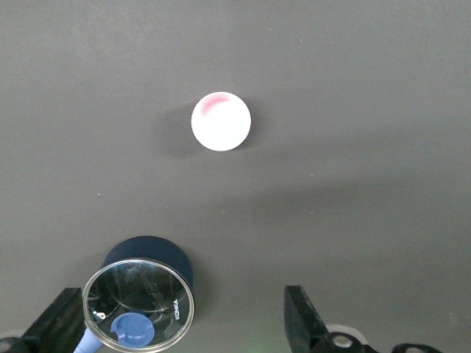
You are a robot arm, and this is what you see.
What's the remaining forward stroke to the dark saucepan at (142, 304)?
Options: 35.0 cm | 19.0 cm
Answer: 35.0 cm
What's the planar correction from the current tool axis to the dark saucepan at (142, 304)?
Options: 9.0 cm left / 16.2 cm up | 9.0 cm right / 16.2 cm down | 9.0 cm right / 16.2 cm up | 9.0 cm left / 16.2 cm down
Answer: 9.0 cm left / 16.2 cm down
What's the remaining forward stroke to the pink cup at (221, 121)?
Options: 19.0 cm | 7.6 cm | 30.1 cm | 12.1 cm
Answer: 30.1 cm
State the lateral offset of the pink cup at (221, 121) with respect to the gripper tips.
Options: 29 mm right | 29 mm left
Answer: 29 mm right
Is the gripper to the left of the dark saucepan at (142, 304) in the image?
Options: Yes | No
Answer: No
